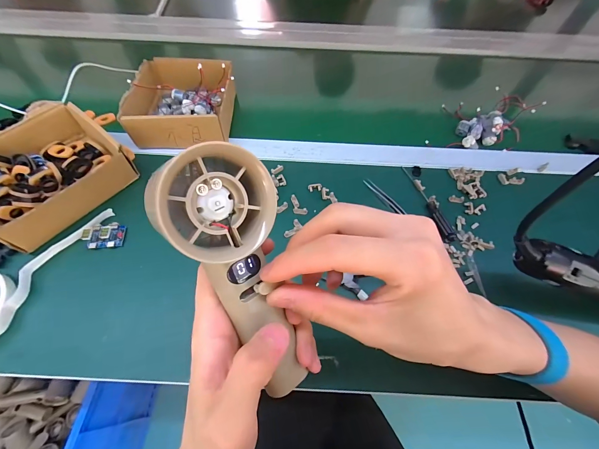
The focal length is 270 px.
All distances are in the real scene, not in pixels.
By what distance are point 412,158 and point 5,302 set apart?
546 millimetres

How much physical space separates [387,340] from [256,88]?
152.6 cm

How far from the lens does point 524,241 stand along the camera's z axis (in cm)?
23.3

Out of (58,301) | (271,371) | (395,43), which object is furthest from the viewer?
(395,43)

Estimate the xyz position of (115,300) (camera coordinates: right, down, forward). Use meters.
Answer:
(-0.272, 0.113, 0.402)

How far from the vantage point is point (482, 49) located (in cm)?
112.4

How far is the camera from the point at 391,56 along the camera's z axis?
128.3 cm

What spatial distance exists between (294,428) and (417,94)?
4.577ft

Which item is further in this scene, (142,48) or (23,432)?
(142,48)

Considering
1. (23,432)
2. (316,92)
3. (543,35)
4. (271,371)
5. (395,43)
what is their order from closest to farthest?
(271,371) → (23,432) → (543,35) → (395,43) → (316,92)

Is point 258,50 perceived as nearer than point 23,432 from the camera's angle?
No

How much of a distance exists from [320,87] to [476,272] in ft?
4.33

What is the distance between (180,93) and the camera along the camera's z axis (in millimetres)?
439

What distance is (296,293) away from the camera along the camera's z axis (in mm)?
152

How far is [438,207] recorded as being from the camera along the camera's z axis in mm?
373

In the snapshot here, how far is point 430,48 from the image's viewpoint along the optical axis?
122.1 centimetres

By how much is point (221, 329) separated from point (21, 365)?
0.31 m

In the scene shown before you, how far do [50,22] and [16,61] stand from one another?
19.6 cm

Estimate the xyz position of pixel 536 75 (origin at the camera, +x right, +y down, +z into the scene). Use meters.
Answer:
(0.814, -0.511, 0.938)

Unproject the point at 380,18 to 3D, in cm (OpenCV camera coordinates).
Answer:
(45.1, -114.8, 152.0)

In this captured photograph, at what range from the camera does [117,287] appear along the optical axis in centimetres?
40.8

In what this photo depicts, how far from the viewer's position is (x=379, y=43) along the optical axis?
1.25 m

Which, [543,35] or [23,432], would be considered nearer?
[23,432]
